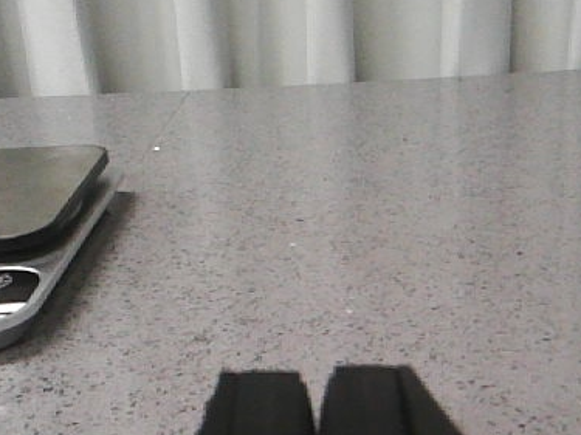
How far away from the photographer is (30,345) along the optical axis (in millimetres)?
334

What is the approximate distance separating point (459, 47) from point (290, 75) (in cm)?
17.3

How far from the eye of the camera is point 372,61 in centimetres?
79.0

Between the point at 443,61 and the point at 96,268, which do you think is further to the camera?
the point at 443,61

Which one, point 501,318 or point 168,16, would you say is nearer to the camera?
point 501,318

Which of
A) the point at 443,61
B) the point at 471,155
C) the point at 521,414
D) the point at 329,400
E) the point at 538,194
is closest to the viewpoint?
the point at 329,400

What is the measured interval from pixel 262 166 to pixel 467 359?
270 millimetres

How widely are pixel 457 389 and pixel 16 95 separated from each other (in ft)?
2.237

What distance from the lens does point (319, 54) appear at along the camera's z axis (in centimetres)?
78.0

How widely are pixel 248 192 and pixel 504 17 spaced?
0.401 metres

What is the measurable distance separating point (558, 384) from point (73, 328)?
0.206 m

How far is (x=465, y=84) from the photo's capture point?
731 mm

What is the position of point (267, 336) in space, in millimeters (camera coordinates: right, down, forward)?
(-10, 52, 330)

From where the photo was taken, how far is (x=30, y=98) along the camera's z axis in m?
0.774

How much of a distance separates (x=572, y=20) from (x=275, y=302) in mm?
540

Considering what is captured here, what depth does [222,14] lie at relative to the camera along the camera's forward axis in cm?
77.6

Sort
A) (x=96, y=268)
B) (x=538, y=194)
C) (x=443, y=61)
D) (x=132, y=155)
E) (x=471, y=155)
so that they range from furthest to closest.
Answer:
(x=443, y=61)
(x=132, y=155)
(x=471, y=155)
(x=538, y=194)
(x=96, y=268)

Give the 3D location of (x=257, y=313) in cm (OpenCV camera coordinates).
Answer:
(-1.5, 4.4, 34.8)

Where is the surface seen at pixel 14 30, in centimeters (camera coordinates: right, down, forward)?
(-28.6, -19.4, 80.0)

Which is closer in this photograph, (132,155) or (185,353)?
(185,353)

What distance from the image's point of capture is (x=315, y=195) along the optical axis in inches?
19.03

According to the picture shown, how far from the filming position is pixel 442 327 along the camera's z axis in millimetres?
328

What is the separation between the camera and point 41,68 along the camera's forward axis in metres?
0.801
